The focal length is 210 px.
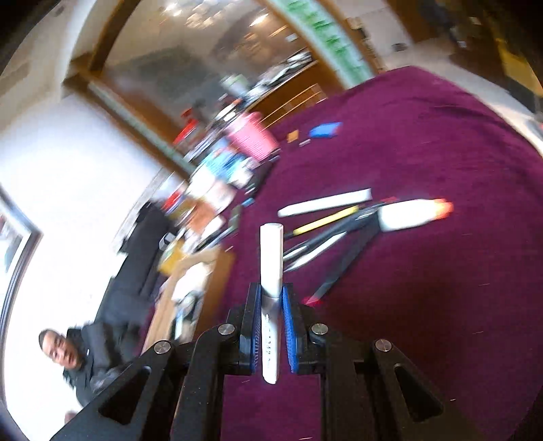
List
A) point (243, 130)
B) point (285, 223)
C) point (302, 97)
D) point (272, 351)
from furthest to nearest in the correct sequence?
1. point (302, 97)
2. point (243, 130)
3. point (285, 223)
4. point (272, 351)

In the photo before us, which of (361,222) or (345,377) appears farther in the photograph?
(361,222)

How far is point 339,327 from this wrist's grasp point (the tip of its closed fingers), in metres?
0.10

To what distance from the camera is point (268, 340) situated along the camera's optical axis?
123 millimetres

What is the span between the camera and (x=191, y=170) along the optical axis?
1801 mm

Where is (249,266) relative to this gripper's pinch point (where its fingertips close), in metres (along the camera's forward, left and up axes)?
(0.206, 0.031, -0.017)

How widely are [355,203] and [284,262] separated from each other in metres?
0.12

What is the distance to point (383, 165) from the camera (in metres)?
0.26

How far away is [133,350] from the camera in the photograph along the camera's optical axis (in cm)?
95.4

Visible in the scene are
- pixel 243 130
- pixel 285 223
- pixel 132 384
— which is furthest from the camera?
pixel 243 130

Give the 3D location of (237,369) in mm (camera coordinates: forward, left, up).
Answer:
(63, 11, -49)

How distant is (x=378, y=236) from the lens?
0.21 m

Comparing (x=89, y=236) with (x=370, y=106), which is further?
(x=89, y=236)

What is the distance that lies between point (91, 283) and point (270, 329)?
5.485 ft

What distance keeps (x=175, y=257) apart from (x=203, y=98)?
1339 millimetres

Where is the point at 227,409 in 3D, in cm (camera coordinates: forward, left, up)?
(19.0, 5.2, -22.3)

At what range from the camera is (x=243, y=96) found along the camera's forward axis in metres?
1.11

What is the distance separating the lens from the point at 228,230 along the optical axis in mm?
451

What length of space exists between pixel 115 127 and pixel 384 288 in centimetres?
211.4

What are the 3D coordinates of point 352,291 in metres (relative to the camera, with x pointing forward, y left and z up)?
(0.194, -0.085, -0.059)

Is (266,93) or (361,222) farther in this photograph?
(266,93)

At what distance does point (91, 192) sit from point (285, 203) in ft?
5.85

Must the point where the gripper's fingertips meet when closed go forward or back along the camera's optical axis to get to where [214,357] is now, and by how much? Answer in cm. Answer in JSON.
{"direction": "back", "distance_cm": 6.9}

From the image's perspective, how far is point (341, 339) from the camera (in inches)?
2.74

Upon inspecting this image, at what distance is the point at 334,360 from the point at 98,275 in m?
1.74

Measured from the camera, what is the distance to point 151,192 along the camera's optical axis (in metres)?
1.73

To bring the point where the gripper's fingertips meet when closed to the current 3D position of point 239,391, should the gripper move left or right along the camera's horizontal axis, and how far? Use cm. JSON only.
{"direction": "left", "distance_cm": 3.7}
